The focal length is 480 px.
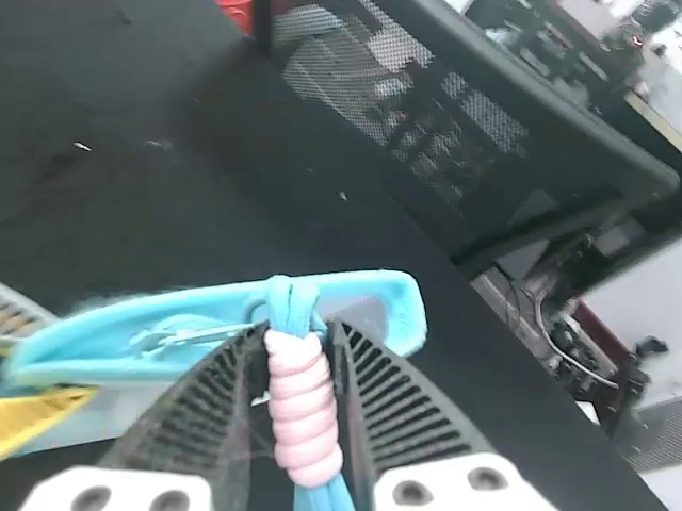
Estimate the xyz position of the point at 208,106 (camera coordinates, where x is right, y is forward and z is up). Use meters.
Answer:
(-0.127, 0.481, 0.143)

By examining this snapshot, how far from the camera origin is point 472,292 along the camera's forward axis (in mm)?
489

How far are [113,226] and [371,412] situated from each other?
0.329 m

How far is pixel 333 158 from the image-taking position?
515 millimetres

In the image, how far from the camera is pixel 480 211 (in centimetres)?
52.9

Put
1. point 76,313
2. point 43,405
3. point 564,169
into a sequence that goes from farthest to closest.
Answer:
point 564,169 → point 76,313 → point 43,405

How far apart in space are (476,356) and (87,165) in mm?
373

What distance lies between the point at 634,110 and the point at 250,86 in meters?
0.922

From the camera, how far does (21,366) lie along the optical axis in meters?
0.159

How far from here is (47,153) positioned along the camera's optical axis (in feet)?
1.249

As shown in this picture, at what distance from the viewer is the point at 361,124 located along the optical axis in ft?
1.874

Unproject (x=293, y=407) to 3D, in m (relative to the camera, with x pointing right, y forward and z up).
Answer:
(-0.010, 0.118, -0.038)

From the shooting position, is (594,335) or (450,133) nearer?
(450,133)

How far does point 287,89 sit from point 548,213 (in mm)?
308

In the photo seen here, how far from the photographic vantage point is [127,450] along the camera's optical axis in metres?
0.082

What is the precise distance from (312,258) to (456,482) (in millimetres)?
356

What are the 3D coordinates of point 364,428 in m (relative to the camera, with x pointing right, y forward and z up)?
(0.006, 0.092, -0.034)

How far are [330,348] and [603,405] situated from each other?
4.045 ft

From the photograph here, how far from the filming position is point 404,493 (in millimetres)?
78

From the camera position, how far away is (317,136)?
52.3 centimetres

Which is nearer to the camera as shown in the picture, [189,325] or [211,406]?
[211,406]

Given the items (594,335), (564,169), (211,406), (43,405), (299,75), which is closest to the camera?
(211,406)

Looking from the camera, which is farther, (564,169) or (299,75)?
(299,75)
